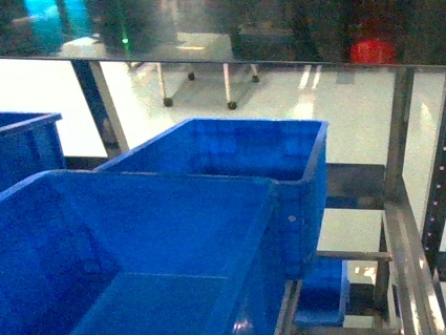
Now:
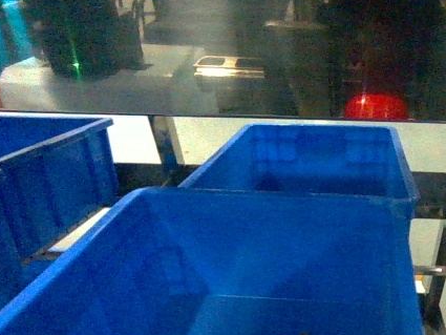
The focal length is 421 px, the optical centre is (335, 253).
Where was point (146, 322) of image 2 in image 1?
[54, 296]
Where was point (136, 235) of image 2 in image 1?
[41, 214]
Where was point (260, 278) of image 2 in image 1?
[167, 257]
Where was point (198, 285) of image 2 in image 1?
[111, 263]
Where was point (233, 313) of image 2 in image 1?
[140, 289]
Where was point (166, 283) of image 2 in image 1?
[79, 261]
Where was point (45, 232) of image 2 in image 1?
out of view
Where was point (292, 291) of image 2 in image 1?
[198, 269]
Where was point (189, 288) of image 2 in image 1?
[103, 266]
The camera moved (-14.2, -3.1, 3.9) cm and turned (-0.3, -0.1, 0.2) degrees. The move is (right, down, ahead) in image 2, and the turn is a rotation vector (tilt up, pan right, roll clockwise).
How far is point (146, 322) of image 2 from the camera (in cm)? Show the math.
Same point in image 1: (54, 296)
Lens distortion: small
With the camera's turn undone = (54, 296) rotated by (0.3, 0.1, -0.2) degrees = (55, 295)
Parallax in x = 55 − 146 = -91 px
Pixels from centre = 55 − 335 = -280 px
Depth = (focal length × move right − pixels from centre × move ahead) ÷ parallax = (421 × (-14.2) − (-280) × 3.9) ÷ (-91) = (-5978.2 − (-1092)) ÷ (-91) = -4886.2 ÷ (-91) = 53.7 cm
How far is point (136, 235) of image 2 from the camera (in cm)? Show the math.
Same point in image 1: (41, 214)
Lens distortion: small
With the camera's turn undone = (41, 214) rotated by (0.3, 0.1, -0.2) degrees = (42, 213)
Parallax in x = 42 − 136 = -94 px
Pixels from centre = 42 − 335 = -293 px
Depth = (focal length × move right − pixels from centre × move ahead) ÷ parallax = (421 × (-14.2) − (-293) × 3.9) ÷ (-94) = (-5978.2 − (-1142.7)) ÷ (-94) = -4835.5 ÷ (-94) = 51.4 cm
